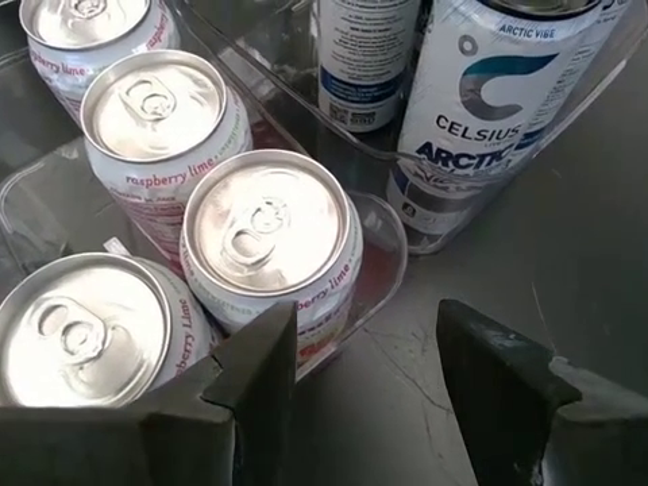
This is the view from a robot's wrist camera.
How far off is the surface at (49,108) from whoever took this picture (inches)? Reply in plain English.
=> The camera sees the surface at (49,108) at a depth of 12.9 inches.
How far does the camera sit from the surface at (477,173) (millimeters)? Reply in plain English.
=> The surface at (477,173) lies at roughly 205 millimeters from the camera.
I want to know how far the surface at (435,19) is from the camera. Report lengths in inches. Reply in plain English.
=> The range from the camera to the surface at (435,19) is 6.2 inches.
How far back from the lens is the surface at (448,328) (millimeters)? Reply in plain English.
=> The estimated depth of the surface at (448,328) from the camera is 95 millimeters.
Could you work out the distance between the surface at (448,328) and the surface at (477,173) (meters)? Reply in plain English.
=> The distance from the surface at (448,328) to the surface at (477,173) is 0.129 meters.
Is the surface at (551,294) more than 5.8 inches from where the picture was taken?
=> Yes
